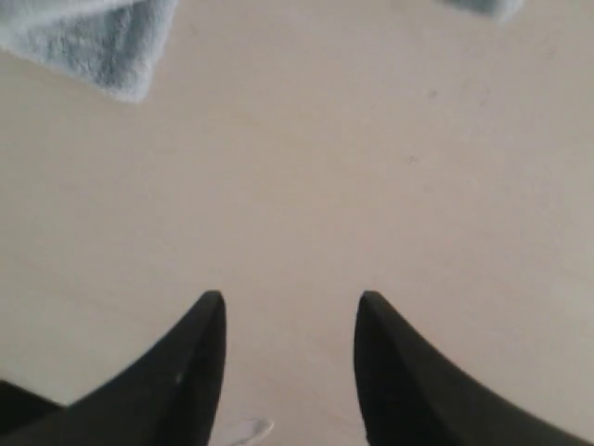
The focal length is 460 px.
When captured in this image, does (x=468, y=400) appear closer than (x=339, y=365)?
Yes

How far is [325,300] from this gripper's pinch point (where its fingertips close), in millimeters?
141

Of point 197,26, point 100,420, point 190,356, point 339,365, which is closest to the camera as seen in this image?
point 100,420

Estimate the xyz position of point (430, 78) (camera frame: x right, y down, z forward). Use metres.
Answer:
(0.066, -0.061, 0.225)

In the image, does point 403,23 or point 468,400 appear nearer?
point 468,400

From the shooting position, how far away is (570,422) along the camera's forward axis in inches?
11.17

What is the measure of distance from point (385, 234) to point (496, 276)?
0.221 ft

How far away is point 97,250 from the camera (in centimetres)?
24.9

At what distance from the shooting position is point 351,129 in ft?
0.759

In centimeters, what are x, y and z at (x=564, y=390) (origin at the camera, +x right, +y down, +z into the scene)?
(16.2, 11.2, 27.8)

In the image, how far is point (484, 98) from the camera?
0.748ft

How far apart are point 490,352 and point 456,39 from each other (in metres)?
0.176

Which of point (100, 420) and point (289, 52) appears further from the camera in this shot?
point (289, 52)

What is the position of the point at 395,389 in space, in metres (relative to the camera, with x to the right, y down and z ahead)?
(0.018, 0.034, 0.085)

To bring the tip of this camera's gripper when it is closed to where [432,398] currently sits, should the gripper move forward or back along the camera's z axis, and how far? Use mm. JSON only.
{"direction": "back", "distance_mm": 47}

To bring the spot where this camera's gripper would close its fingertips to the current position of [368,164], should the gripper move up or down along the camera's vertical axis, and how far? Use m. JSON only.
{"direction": "up", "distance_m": 0.052}

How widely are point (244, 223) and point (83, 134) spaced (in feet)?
0.302

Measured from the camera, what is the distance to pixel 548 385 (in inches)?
10.89

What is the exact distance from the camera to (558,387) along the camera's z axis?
10.92 inches

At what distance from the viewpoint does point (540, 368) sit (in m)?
0.273

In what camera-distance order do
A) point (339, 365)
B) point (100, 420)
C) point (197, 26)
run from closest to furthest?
1. point (100, 420)
2. point (197, 26)
3. point (339, 365)

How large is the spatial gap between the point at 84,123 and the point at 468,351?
245mm

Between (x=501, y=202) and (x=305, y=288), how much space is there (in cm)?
11.5

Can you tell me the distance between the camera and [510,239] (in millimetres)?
250

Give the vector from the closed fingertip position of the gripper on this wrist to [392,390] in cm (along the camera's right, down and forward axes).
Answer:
(1.9, 0.4, -3.2)

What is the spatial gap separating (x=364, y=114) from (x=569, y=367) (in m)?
0.196

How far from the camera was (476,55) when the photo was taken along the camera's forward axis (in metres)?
0.222
